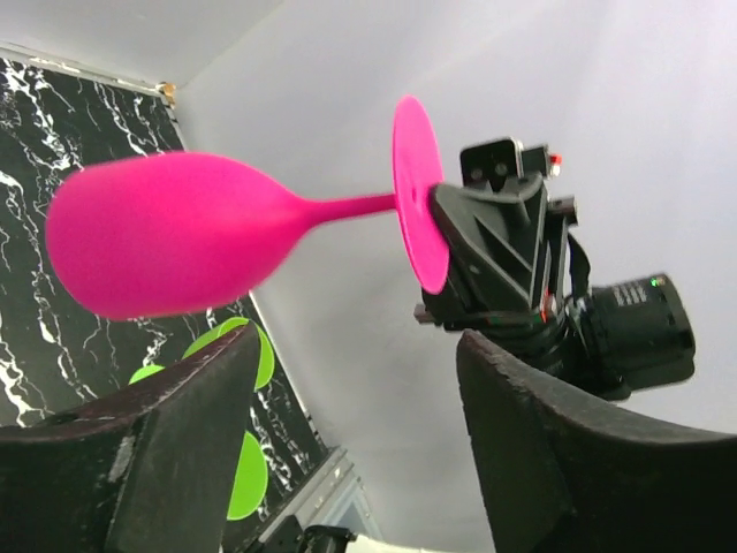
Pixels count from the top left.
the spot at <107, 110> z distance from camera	68.5 cm.
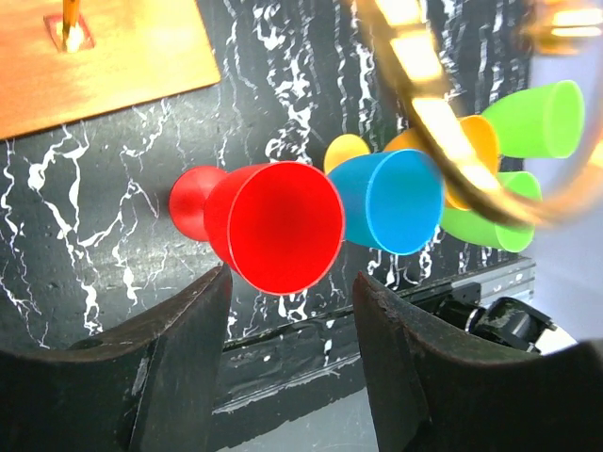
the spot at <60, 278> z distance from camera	30.7 cm.
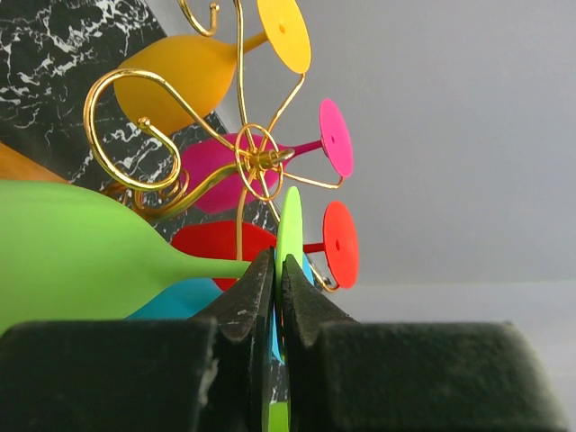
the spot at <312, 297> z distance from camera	9.5 cm.
